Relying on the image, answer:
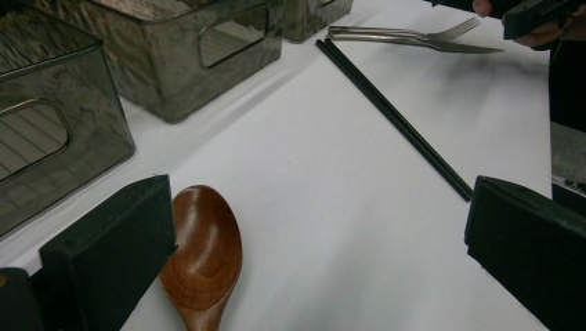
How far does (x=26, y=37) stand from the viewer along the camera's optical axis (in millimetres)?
202

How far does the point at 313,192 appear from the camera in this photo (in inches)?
7.76

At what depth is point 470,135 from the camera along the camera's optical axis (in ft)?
0.83

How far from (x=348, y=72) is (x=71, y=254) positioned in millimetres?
293

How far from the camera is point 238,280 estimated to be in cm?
15.3

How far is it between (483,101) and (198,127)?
10.69 inches

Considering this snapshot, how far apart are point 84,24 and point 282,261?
8.25 inches

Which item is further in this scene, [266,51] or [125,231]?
[266,51]

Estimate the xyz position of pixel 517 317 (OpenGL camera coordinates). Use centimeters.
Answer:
(11.6, -7.9, -15.2)

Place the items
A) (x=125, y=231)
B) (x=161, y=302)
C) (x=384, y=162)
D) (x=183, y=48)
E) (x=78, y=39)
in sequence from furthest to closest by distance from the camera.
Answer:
(x=384, y=162) → (x=183, y=48) → (x=78, y=39) → (x=161, y=302) → (x=125, y=231)

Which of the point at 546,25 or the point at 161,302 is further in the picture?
the point at 546,25

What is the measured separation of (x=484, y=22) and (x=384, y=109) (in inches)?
12.84

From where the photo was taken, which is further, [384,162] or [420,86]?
[420,86]

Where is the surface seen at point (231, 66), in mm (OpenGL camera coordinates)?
(-51, 83, -251)

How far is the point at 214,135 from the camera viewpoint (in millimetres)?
225

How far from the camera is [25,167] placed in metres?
0.15

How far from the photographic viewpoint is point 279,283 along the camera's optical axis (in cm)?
15.4

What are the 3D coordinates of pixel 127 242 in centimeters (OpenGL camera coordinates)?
(-3.5, -1.7, -6.4)

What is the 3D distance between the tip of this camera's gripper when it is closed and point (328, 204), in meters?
0.08

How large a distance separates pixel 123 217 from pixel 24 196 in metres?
0.14

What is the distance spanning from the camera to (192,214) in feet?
0.52

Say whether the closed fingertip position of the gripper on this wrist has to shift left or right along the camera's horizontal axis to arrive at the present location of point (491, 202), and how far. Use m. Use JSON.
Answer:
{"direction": "right", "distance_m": 0.041}

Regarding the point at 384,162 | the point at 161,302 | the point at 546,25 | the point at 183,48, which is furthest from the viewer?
the point at 546,25

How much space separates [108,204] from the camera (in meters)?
0.07

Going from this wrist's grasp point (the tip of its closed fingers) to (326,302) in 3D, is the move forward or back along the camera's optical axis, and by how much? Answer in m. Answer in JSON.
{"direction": "forward", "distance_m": 0.037}

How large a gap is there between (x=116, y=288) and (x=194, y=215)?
0.321 ft

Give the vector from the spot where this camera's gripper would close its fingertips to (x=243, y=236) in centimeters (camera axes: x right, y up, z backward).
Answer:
(-3.8, -3.4, -5.8)
